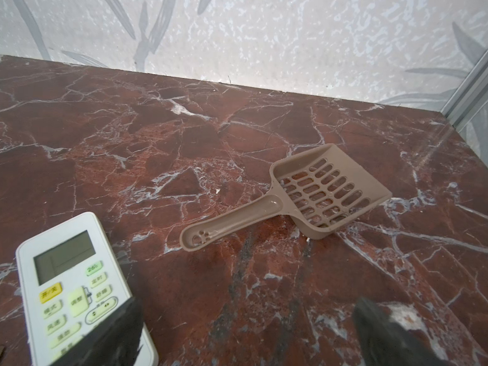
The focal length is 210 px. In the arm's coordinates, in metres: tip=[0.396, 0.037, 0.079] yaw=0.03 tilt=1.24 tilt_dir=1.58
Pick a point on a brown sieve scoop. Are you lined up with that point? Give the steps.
Brown sieve scoop: at (323, 190)
Spot straight below the gripper: (237, 341)
Error right in the picture ≈ 0.092 m
Error up in the picture ≈ 0.128 m
Picture right, in the arm's axes = (cos(yaw), sin(yaw)) = (cos(0.03), sin(0.03)) = (1.000, 0.030)
Picture up, in the arm's axes = (-sin(yaw), cos(yaw)) = (-0.030, 1.000)
Move = error right × picture right + error up × picture up = 0.092 × (1.000, 0.030) + 0.128 × (-0.030, 1.000) = (0.088, 0.131) m
Goal = tip + move = (0.396, 0.037) + (0.088, 0.131) = (0.484, 0.168) m
Length of the move = √(0.088² + 0.131²) = 0.158 m
Lined up (within 0.02 m)? 0.158 ≥ 0.02, so no
